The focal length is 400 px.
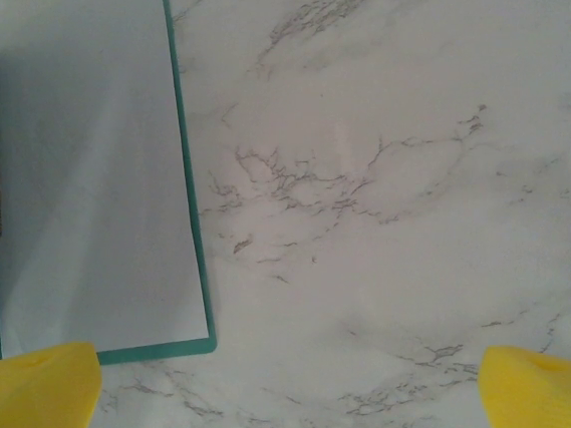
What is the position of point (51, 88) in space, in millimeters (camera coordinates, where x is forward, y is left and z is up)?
(338, 202, 108)

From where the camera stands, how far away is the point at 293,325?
0.23 metres

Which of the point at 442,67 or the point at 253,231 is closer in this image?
the point at 442,67

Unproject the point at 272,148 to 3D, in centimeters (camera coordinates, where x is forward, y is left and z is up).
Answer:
(24.7, 0.8, 4.1)

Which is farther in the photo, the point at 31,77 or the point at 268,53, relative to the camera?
the point at 31,77

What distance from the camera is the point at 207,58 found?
0.27 m

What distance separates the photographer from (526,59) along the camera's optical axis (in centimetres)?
19.5

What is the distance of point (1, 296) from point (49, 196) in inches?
3.96

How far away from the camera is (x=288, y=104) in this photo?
0.806ft

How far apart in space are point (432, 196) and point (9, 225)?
348 millimetres

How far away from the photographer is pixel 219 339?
25.1cm

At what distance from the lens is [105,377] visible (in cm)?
28.6

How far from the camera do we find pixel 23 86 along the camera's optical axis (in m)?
0.35

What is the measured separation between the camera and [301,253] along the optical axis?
0.23 meters

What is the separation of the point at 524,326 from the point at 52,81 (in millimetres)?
388

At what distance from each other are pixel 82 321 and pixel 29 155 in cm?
15.6

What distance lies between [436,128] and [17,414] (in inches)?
8.11

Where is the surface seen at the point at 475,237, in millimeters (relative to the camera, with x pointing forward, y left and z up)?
(197, -95, -12)

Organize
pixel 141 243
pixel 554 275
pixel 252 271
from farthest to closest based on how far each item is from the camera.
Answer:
1. pixel 141 243
2. pixel 252 271
3. pixel 554 275

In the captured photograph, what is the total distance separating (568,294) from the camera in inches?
7.08

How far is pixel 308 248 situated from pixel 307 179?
0.04 meters

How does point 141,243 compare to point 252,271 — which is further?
point 141,243

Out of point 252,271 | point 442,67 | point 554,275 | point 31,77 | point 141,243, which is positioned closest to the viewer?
point 554,275
